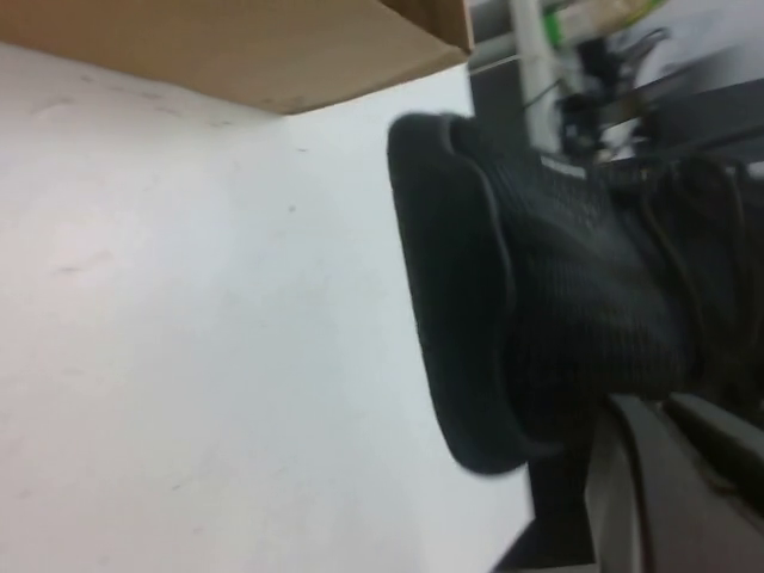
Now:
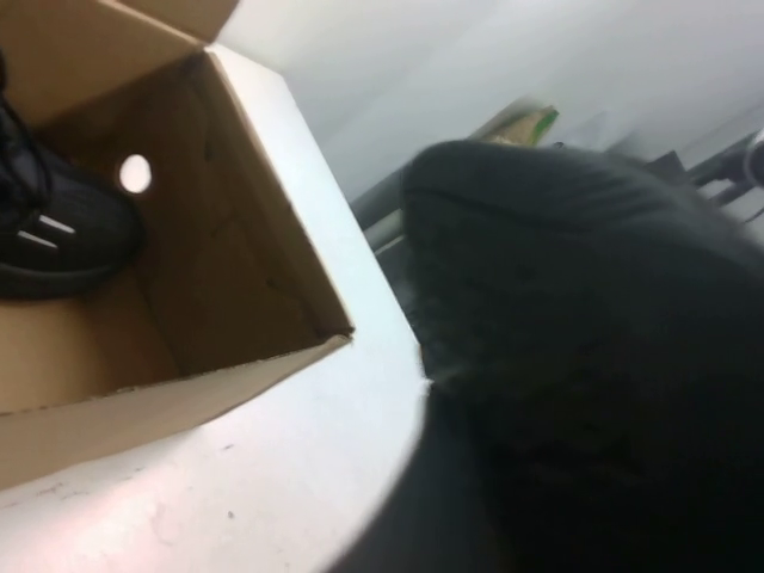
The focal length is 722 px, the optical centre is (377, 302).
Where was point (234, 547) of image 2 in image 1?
[290, 236]
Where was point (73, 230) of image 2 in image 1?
out of view
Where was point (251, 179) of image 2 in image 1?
out of view
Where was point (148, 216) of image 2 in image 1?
out of view
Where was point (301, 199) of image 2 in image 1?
out of view
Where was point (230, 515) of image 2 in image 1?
[291, 208]
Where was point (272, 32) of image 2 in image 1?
out of view
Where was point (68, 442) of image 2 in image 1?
[204, 18]
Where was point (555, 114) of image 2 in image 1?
out of view
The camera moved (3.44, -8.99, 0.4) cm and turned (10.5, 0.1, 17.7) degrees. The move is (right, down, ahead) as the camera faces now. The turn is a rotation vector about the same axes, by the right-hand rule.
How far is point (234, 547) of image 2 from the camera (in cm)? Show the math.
Same point in image 1: (290, 236)
Lens distortion: small
Without the rotation = (290, 236) rotated by (-10.5, -0.1, -17.7) degrees = (293, 397)
Shift in y = 397 − 547 = -150 px
Pixels from centre = 397 − 302 = 95 px
Depth = (focal length × move down − pixels from centre × move ahead) / shift = (722 × (-8.99) − 95 × 0.4) / (-150) = (-6490.78 − 38) / (-150) = -6528.78 / (-150) = 43.5 cm
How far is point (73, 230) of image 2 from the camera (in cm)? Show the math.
Same point in image 1: out of view, so can't triangulate
Estimated depth ≈ 38.4 cm
